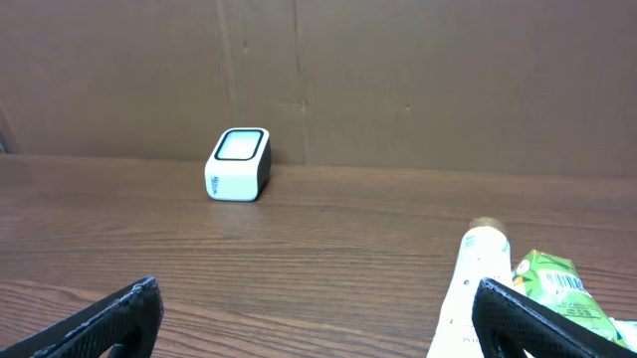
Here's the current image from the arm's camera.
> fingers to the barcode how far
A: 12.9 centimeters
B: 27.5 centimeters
B: 27.5 centimeters
